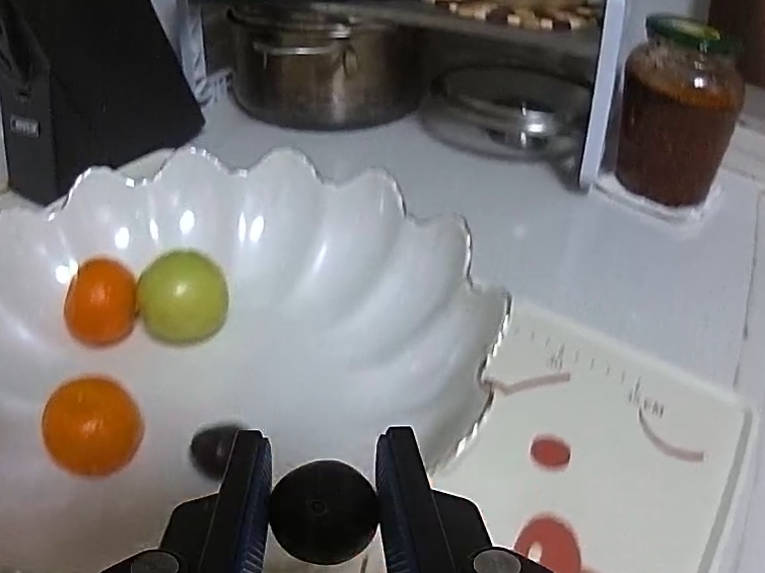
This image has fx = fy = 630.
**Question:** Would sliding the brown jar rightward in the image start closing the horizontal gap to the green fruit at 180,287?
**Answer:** no

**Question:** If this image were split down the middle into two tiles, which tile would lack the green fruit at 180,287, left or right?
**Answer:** right

